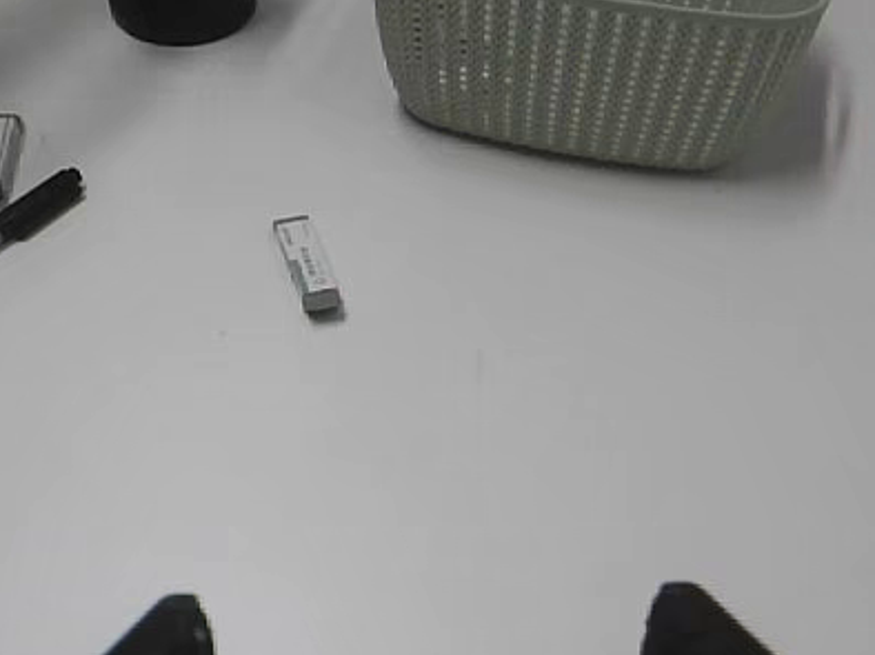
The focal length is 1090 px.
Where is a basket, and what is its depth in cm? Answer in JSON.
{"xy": [651, 63], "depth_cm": 46.7}
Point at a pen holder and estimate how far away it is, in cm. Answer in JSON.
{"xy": [167, 1], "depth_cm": 55.4}
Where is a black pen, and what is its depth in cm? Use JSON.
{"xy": [45, 203], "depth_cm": 47.9}
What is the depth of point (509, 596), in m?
0.38
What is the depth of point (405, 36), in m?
0.49
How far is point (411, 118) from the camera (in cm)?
53.8
